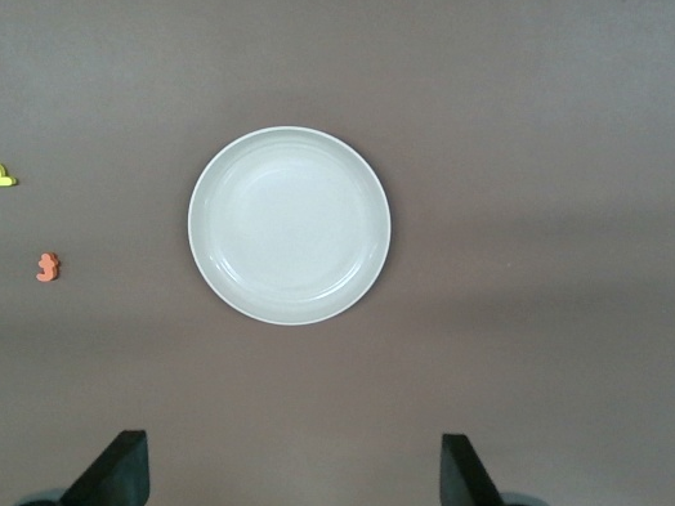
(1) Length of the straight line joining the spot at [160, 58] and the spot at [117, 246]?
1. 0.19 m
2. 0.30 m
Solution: 1
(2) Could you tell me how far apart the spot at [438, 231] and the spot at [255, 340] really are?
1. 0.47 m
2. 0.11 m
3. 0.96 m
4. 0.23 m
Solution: 4
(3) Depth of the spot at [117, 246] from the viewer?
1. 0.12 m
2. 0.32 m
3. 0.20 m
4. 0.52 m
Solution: 4
